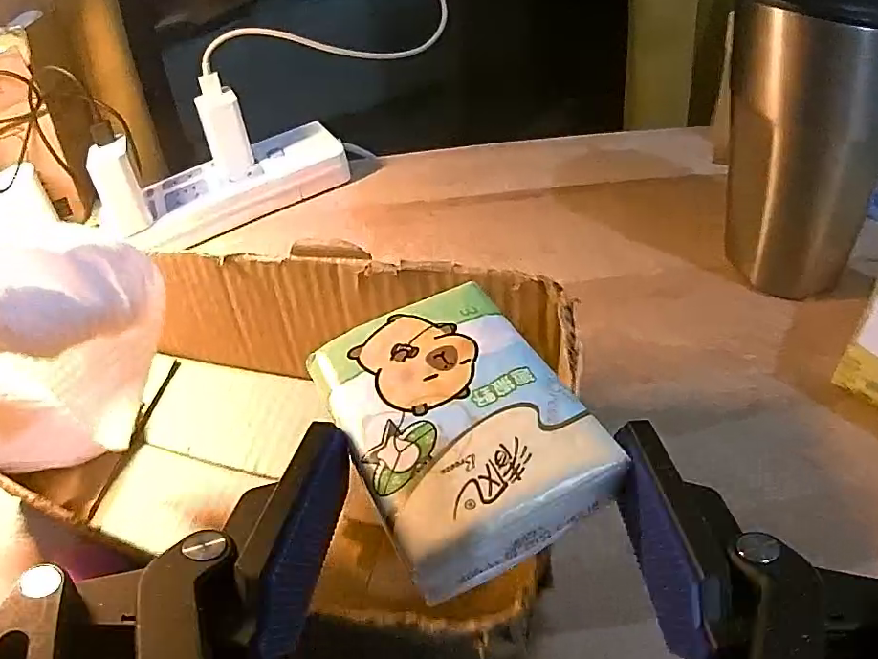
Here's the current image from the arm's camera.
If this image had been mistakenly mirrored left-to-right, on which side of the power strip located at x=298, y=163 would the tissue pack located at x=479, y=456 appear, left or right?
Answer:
left
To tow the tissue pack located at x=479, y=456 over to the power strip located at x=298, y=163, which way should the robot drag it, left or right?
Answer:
left
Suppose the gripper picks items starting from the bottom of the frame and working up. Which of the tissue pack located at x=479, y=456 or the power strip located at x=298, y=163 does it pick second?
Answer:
the power strip
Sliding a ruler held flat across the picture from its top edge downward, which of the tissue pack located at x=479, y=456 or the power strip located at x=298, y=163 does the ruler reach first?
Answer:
the power strip
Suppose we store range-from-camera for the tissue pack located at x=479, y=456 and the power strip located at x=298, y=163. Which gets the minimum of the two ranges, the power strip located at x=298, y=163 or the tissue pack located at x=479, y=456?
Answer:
the tissue pack
